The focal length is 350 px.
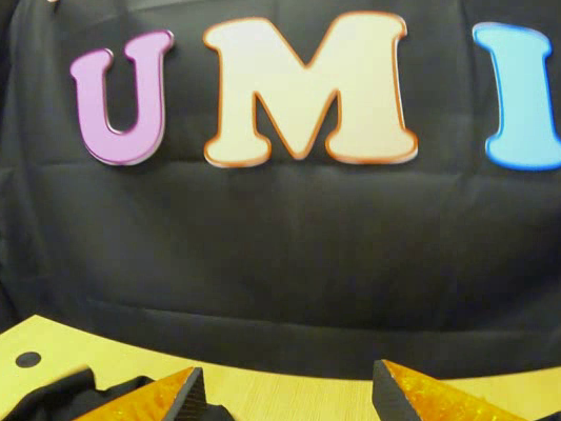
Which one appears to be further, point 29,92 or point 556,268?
point 29,92

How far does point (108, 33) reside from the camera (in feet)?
2.001

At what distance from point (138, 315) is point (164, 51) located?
2.089 feet

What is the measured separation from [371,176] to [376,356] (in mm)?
389

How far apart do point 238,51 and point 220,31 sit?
0.215 ft

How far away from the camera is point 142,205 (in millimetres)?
649

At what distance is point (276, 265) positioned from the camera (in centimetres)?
61.3

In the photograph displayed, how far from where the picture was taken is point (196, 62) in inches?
22.89

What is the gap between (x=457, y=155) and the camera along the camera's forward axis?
505 millimetres

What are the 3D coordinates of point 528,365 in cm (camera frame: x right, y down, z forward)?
(53.8, 35.4, 52.8)

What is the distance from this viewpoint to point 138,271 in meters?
0.677

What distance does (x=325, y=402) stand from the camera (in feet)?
1.231

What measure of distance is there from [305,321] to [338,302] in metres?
0.078

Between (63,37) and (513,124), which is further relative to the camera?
(63,37)

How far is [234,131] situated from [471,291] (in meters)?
0.527

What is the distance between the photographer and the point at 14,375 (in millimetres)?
385

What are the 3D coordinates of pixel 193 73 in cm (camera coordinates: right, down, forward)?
(-15.8, -29.3, 58.6)

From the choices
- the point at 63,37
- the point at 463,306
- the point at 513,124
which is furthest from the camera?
the point at 63,37

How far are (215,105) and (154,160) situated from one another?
0.165 metres

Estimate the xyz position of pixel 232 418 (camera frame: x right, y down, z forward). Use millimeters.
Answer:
(-60, 283, 347)

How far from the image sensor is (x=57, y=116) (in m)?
0.662

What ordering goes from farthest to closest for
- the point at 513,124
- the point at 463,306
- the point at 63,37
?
1. the point at 63,37
2. the point at 463,306
3. the point at 513,124

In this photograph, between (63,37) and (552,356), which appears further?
(63,37)
